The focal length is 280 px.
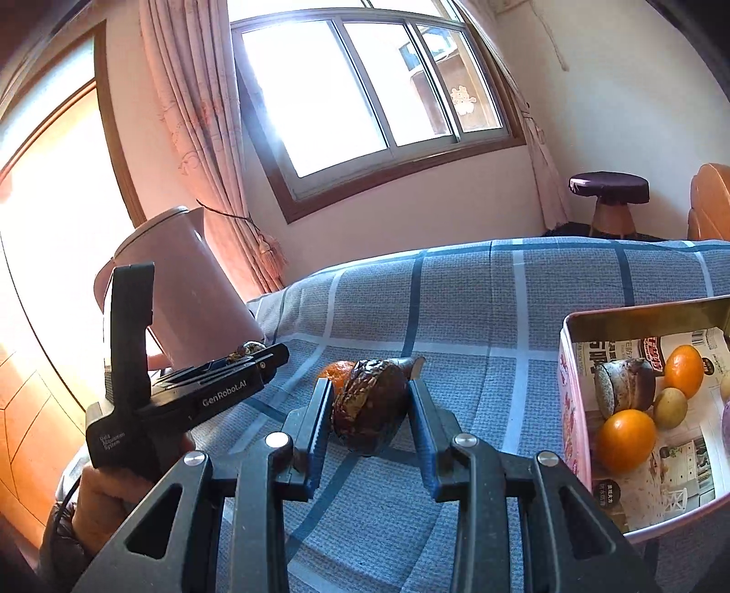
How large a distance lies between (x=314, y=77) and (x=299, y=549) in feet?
4.979

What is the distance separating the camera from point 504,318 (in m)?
0.225

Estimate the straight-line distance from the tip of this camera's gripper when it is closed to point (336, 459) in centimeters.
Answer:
9.2

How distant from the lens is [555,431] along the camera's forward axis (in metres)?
0.139

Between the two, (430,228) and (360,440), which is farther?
(430,228)

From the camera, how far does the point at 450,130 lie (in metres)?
1.377

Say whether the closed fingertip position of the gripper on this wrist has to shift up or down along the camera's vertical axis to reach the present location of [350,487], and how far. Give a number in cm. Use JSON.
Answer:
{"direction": "down", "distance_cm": 7.9}

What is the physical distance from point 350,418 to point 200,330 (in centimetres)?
27.0

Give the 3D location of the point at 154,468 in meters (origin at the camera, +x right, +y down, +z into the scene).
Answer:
(-0.115, 0.083, 0.101)

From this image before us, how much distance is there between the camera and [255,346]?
240mm

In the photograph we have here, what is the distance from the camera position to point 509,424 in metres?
0.159

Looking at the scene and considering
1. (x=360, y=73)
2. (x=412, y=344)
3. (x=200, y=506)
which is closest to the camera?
(x=200, y=506)

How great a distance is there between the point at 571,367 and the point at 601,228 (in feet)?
6.281

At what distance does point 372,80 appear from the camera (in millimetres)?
1076

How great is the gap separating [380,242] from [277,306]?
0.911 metres

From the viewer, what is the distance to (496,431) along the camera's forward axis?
0.159 meters

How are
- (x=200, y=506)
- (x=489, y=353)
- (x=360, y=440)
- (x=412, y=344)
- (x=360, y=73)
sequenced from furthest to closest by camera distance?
(x=360, y=73)
(x=412, y=344)
(x=489, y=353)
(x=360, y=440)
(x=200, y=506)

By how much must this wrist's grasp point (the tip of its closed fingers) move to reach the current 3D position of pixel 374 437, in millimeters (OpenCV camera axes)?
(1, 10, -29)

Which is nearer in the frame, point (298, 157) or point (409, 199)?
point (298, 157)

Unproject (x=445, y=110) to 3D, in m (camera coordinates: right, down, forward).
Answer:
(0.462, -1.222, 1.303)

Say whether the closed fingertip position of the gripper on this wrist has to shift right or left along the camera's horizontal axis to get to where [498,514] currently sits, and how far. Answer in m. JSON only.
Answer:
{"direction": "right", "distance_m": 0.028}

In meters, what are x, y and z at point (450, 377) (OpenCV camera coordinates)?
(0.067, 0.052, 0.217)

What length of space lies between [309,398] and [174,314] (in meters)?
0.187

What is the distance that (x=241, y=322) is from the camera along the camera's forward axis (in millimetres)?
331

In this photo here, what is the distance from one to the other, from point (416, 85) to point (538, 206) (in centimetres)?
131.3

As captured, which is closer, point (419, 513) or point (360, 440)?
point (360, 440)

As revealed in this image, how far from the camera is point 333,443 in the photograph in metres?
0.199
